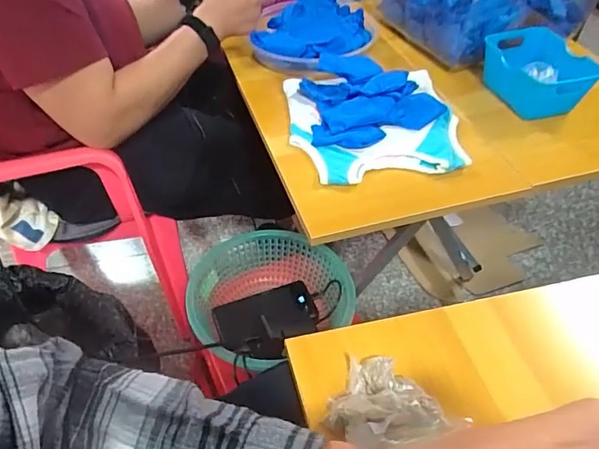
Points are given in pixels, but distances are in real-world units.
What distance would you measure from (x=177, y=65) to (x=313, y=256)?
1.192 feet

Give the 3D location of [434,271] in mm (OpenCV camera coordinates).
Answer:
(321, 117, 1212)

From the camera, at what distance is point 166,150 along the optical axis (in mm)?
826

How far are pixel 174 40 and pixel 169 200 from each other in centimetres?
27.7

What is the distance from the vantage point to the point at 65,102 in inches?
25.46

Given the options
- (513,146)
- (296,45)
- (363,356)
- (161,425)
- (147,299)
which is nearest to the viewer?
(161,425)

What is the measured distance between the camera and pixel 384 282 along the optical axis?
1.18 metres

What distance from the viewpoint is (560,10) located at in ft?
2.72

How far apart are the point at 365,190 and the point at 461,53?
0.34 meters

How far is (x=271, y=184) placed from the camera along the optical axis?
92.5 centimetres

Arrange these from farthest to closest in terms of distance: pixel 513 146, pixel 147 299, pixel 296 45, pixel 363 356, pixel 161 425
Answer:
pixel 147 299
pixel 296 45
pixel 513 146
pixel 363 356
pixel 161 425

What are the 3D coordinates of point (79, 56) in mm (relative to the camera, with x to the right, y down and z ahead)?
(-289, -220, 612)

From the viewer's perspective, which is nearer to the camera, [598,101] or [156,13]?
[598,101]

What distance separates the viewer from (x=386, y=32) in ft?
3.10

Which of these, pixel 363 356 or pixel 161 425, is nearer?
pixel 161 425

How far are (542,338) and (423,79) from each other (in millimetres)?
461

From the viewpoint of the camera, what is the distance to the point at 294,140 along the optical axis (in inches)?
27.60

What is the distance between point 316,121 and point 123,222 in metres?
0.39

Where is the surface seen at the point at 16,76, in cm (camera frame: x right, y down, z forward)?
(-37.8, -19.7, 61.3)

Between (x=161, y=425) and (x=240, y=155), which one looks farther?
(x=240, y=155)

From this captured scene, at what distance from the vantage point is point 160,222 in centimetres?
89.4

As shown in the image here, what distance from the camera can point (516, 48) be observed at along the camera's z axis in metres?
0.79

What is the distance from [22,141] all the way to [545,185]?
2.409ft
